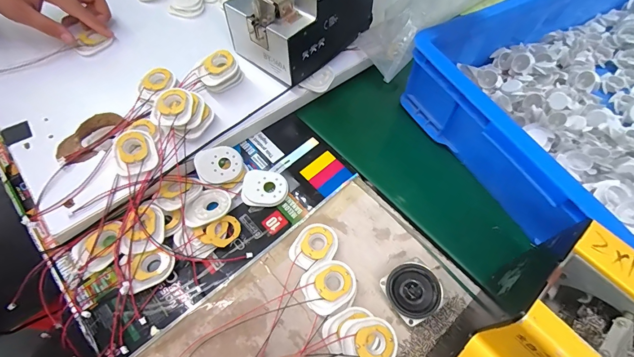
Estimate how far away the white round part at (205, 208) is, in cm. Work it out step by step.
Opposite edges: (184, 217), (230, 196)
Actual span ≈ 6.2 cm
Span in pixels = √((230 - 184)² + (217 - 196)²) = 51 px
Focal length ≈ 330 px
Depth = focal length · actual span / span in pixels = 330 · 6.2 / 51 = 40.1 cm
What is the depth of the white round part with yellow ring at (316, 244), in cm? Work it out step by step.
Opposite edges: (329, 226), (301, 268)
Actual span ≈ 5.9 cm
Span in pixels = √((329 - 301)² + (268 - 226)²) = 50 px
Depth = focal length · actual span / span in pixels = 330 · 5.9 / 50 = 38.9 cm
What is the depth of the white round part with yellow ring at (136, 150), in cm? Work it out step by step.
Opposite edges: (136, 130), (136, 175)
Actual span ≈ 5.5 cm
Span in pixels = 175 - 130 = 45 px
Depth = focal length · actual span / span in pixels = 330 · 5.5 / 45 = 40.3 cm
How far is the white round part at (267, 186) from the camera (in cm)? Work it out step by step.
Opposite edges: (241, 188), (288, 188)
Actual span ≈ 6.1 cm
Span in pixels = 288 - 241 = 47 px
Depth = focal length · actual span / span in pixels = 330 · 6.1 / 47 = 42.8 cm
